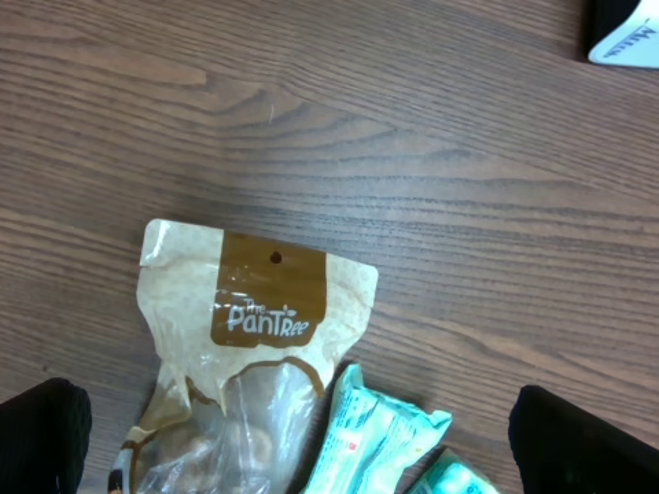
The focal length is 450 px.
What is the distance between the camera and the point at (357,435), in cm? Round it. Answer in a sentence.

The point at (357,435) appears at a camera distance of 28 cm.

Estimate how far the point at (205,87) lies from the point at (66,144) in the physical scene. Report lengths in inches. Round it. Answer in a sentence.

distance from the point at (66,144) to the point at (205,87) is roughly 4 in

